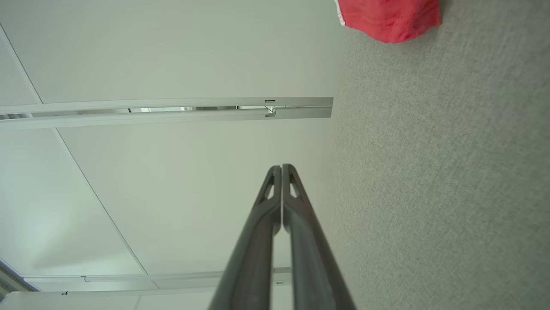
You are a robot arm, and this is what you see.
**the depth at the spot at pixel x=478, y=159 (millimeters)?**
128 mm

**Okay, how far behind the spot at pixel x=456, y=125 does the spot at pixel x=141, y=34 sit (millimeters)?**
455 mm

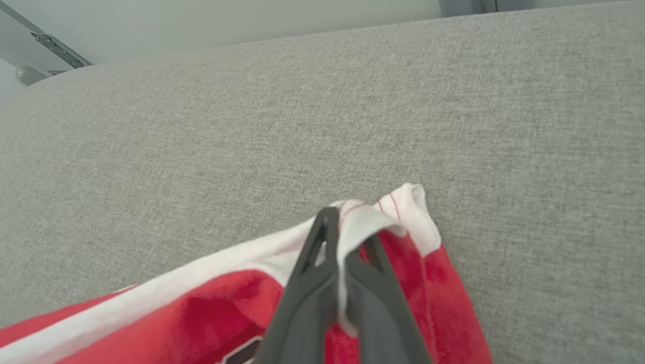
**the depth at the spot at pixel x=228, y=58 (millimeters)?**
258 mm

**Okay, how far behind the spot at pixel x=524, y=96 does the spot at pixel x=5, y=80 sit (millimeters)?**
714 mm

